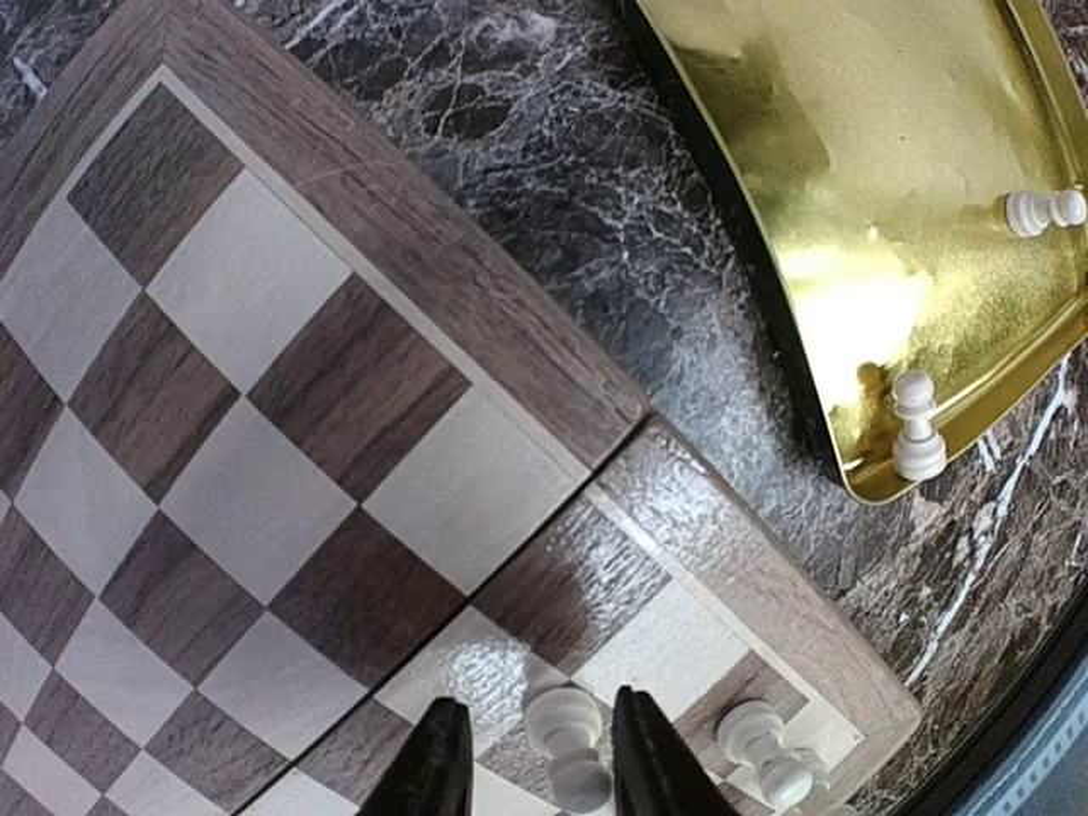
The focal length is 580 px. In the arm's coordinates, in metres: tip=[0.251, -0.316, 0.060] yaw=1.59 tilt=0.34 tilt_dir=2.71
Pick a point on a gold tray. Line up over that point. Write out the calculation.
Gold tray: at (862, 131)
Spot straight below the gripper: (527, 662)
Offset right in the image ~ 0.097 m
Offset up in the image ~ 0.123 m
Image right, in the arm's axes = (cos(yaw), sin(yaw)) = (cos(1.59), sin(1.59)) = (-0.019, 1.000)
Image up, in the arm's axes = (-sin(yaw), cos(yaw)) = (-1.000, -0.019)
Move = offset right * image right + offset up * image up = 0.097 * (-0.019, 1.000) + 0.123 * (-1.000, -0.019) = (-0.125, 0.095) m
New position = tip + move = (0.251, -0.316) + (-0.125, 0.095) = (0.126, -0.221) m
Length of the move = sqrt((-0.125)**2 + 0.095**2) = 0.157 m
Already lined up (within 0.02 m)? 0.157 >= 0.02, so no
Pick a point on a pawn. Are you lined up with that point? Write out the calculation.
Pawn: at (920, 451)
Spot straight below the gripper: (527, 662)
Offset right in the image ~ 0.105 m
Offset up in the image ~ 0.037 m
Image right, in the arm's axes = (cos(yaw), sin(yaw)) = (cos(1.59), sin(1.59)) = (-0.019, 1.000)
Image up, in the arm's axes = (-sin(yaw), cos(yaw)) = (-1.000, -0.019)
Move = offset right * image right + offset up * image up = 0.105 * (-0.019, 1.000) + 0.037 * (-1.000, -0.019) = (-0.039, 0.104) m
New position = tip + move = (0.251, -0.316) + (-0.039, 0.104) = (0.212, -0.212) m
Length of the move = sqrt((-0.039)**2 + 0.104**2) = 0.111 m
Lined up (within 0.02 m)? 0.111 >= 0.02, so no
